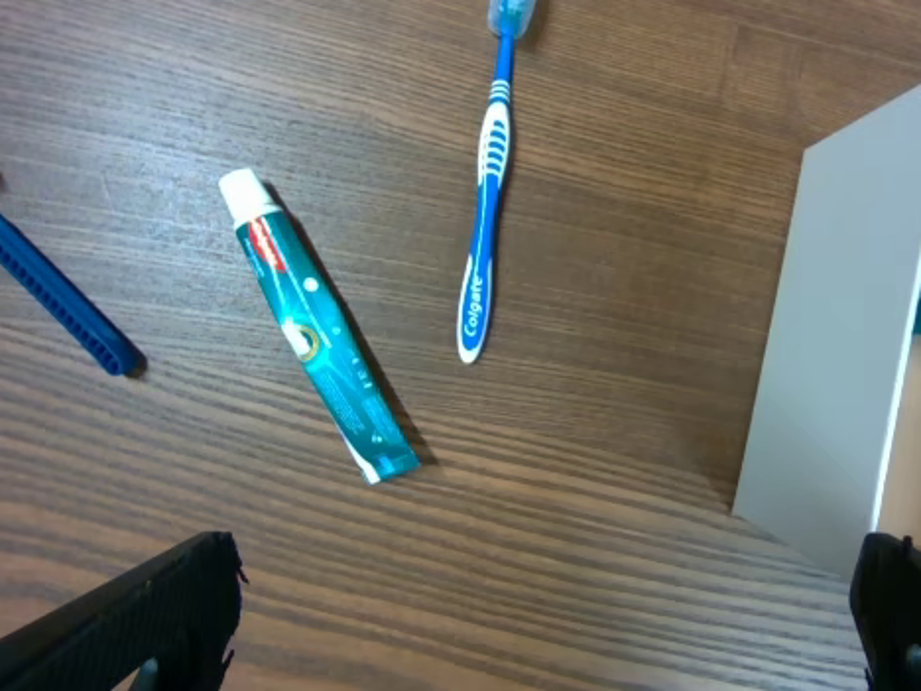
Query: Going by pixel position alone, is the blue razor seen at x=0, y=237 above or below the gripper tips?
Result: In the 2D image, the blue razor seen at x=0, y=237 is above the gripper tips.
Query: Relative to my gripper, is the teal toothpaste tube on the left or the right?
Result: To center on the teal toothpaste tube, the arm must translate left.
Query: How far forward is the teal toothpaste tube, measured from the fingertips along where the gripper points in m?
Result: The forward distance from the fingertips along the tool axis to the teal toothpaste tube is 0.173 meters.
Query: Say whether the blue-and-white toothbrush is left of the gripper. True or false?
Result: True.
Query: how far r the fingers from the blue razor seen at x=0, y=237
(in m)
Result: Measured at the fingertips, my distance to the blue razor seen at x=0, y=237 is 0.287 meters.
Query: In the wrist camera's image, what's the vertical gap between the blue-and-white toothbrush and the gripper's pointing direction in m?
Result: In the gripper's frame, the blue-and-white toothbrush sits relative to its pointing line, up or down, at 0.073 meters up.
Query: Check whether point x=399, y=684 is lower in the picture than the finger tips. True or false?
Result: True.
